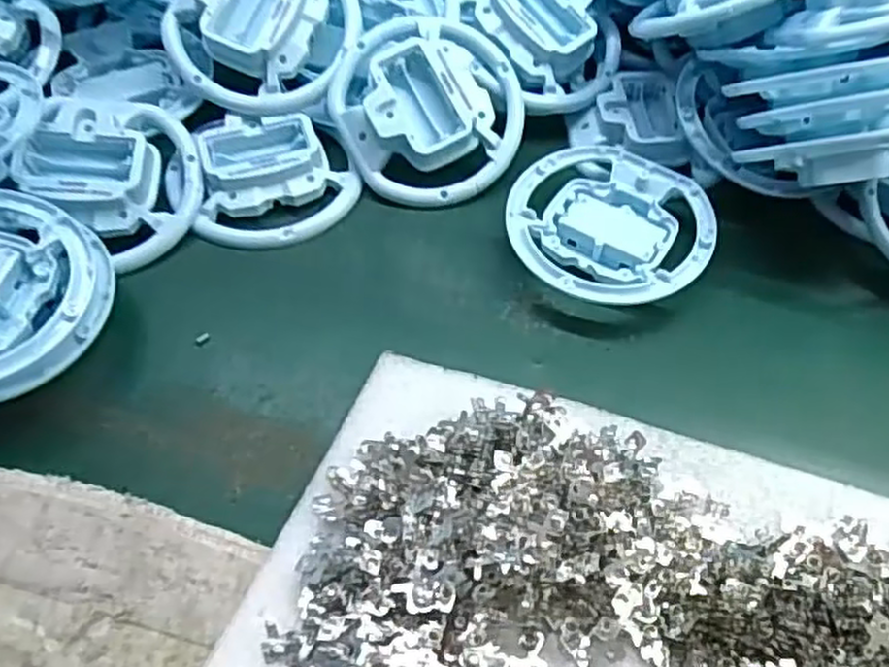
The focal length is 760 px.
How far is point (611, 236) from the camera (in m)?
0.383
